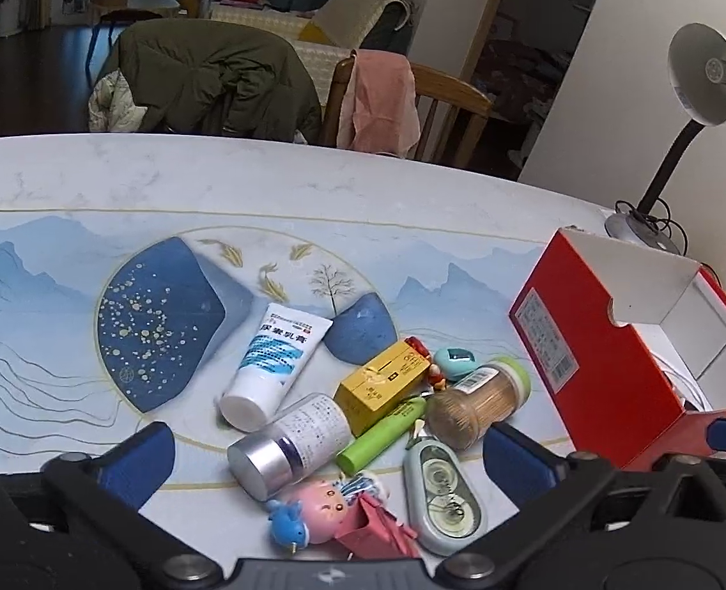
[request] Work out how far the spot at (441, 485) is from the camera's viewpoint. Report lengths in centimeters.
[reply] 29.8 cm.
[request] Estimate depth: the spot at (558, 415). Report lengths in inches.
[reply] I'd say 15.7 in.
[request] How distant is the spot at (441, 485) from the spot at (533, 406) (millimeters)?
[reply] ~142 mm
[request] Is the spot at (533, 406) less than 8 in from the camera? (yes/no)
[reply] no
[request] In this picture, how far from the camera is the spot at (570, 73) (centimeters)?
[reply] 116.9 cm, roughly.
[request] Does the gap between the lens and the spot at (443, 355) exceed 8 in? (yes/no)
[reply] yes
